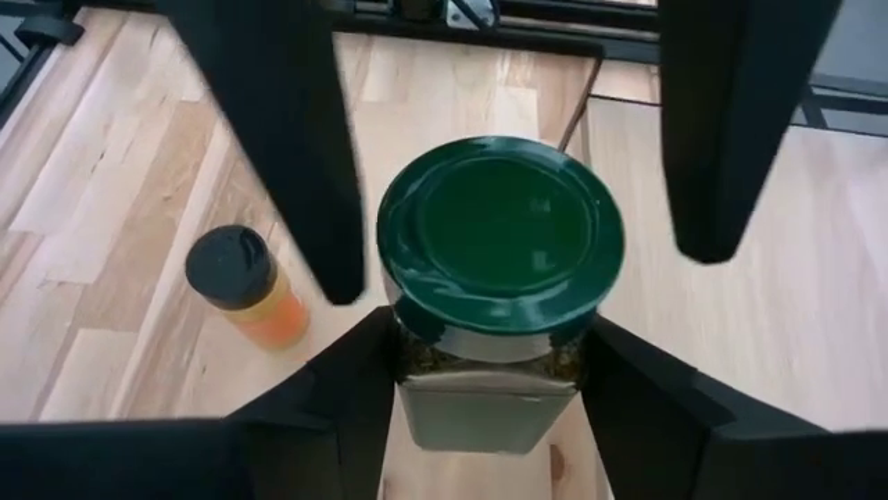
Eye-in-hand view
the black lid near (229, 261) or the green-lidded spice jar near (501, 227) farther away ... the black lid
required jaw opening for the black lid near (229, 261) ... 1.7 in
